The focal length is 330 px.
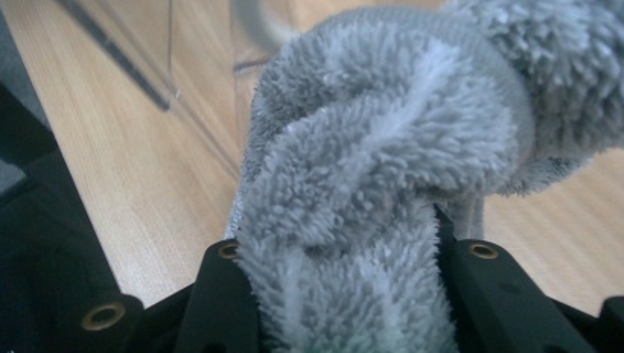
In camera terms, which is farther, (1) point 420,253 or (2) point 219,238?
(2) point 219,238

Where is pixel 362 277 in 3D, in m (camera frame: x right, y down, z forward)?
(0.010, 0.019, 0.063)

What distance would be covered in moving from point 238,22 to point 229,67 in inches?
1.42

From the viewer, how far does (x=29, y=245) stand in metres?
0.251

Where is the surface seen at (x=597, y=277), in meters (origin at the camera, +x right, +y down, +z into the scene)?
(0.127, 0.045, 0.148)

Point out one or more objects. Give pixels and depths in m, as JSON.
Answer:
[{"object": "cloth", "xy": [381, 148], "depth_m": 0.062}]

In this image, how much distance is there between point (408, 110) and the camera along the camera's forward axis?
0.063m

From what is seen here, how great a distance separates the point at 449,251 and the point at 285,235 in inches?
1.58

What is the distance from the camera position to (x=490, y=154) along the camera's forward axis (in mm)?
62

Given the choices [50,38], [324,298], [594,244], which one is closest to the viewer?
[324,298]

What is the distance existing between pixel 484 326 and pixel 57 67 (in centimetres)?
27.0

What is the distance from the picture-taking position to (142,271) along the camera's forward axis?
164 mm

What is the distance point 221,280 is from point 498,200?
0.480 feet

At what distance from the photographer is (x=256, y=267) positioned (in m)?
0.067

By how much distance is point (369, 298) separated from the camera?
6.1 cm

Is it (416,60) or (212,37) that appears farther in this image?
(212,37)

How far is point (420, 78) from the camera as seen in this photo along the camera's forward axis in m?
0.064

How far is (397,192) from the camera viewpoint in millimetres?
64
